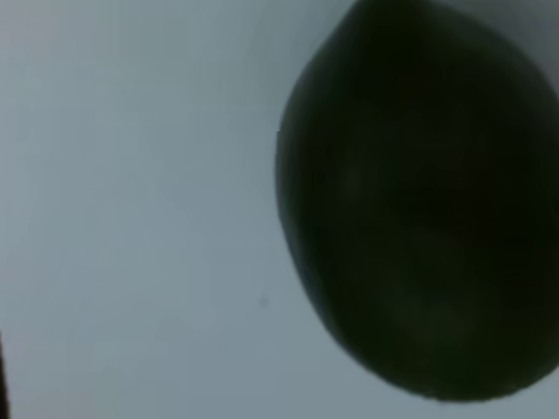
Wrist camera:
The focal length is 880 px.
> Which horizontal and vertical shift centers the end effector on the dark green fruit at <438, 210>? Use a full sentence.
Pointing the fingers straight at the dark green fruit at <438, 210> calls for a shift of 2 centimetres to the right and 1 centimetre up.
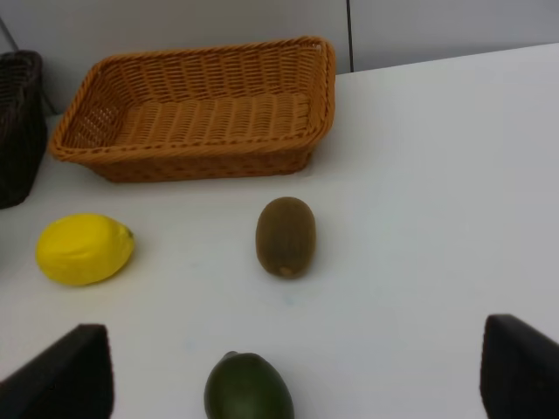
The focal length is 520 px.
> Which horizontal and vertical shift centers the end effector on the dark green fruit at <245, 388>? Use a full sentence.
Pointing the fingers straight at the dark green fruit at <245, 388> calls for a shift of 2 centimetres to the left and 16 centimetres down.
